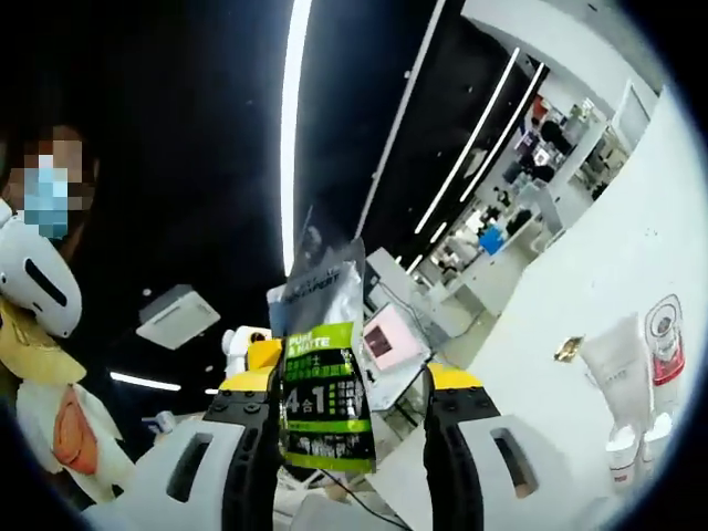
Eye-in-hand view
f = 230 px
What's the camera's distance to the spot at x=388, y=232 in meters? Approx. 4.91 metres.
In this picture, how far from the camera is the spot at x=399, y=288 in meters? Approx. 4.47 metres.
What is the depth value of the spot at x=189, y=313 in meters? Approx. 2.32 metres.
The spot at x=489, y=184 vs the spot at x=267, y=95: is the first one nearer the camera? Nope.
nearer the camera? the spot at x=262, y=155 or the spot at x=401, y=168 The spot at x=262, y=155.
